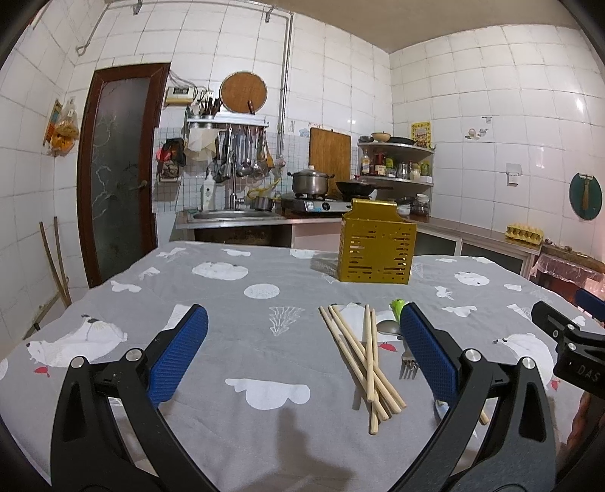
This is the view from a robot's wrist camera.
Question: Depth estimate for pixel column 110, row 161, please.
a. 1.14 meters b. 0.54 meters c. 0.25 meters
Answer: a

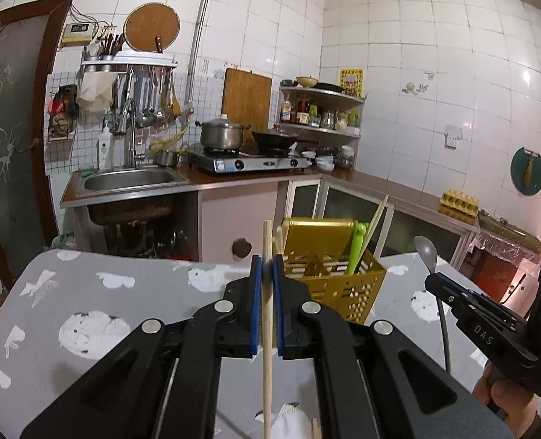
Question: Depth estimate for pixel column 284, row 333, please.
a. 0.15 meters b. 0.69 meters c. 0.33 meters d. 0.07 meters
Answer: d

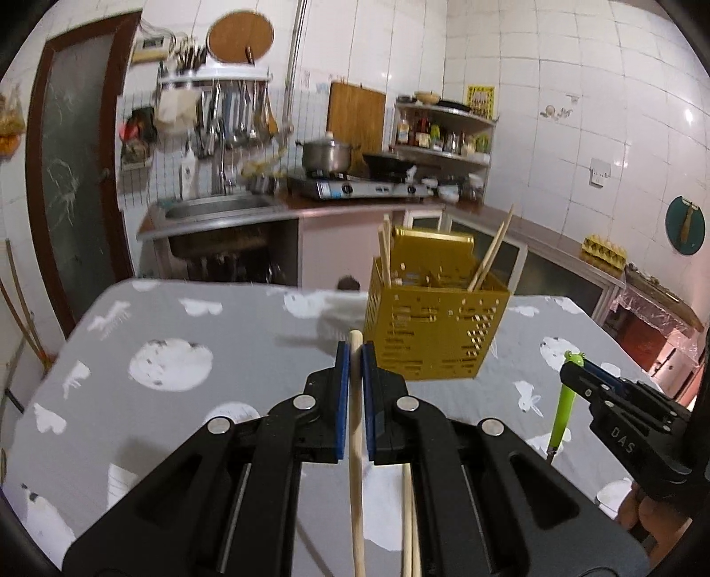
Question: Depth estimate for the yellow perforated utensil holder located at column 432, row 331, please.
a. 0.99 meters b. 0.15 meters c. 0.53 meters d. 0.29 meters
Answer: d

